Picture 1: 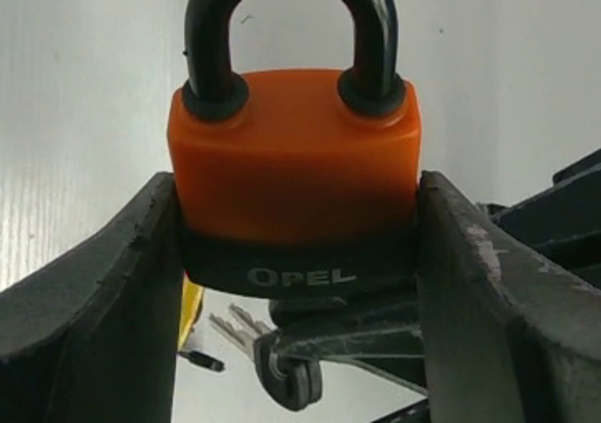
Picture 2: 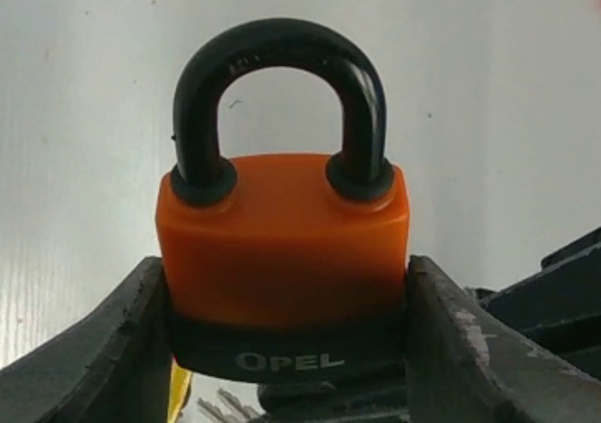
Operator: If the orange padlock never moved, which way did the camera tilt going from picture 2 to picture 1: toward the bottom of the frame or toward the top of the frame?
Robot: toward the bottom of the frame
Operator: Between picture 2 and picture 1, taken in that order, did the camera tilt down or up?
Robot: down
